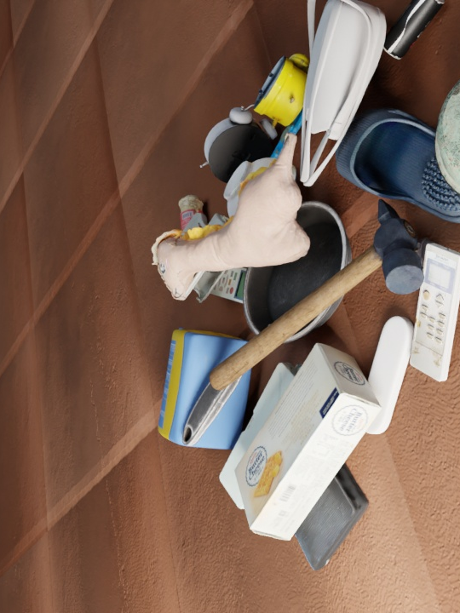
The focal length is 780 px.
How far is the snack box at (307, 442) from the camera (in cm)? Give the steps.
Edge pixels: (357, 365), (249, 528)
Real size ~ 22.6 cm
Size in the image = sqrt((357 - 249)**2 + (528 - 365)**2) = 196 px
Distance = focal length * real size / size in the image = 780 * 22.6 / 196 = 89.9 cm
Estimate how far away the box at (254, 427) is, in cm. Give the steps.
Edge pixels: (283, 362), (230, 498)
Real size ~ 18.8 cm
Size in the image = sqrt((283 - 230)**2 + (498 - 362)**2) = 146 px
Distance = focal length * real size / size in the image = 780 * 18.8 / 146 = 100.4 cm
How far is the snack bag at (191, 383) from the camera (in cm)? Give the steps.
Edge pixels: (214, 332), (197, 447)
Real size ~ 16.9 cm
Size in the image = sqrt((214 - 197)**2 + (447 - 332)**2) = 116 px
Distance = focal length * real size / size in the image = 780 * 16.9 / 116 = 113.6 cm
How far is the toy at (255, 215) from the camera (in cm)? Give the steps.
Edge pixels: (293, 136), (174, 298)
Real size ~ 26.2 cm
Size in the image = sqrt((293 - 174)**2 + (298 - 136)**2) = 201 px
Distance = focal length * real size / size in the image = 780 * 26.2 / 201 = 101.7 cm
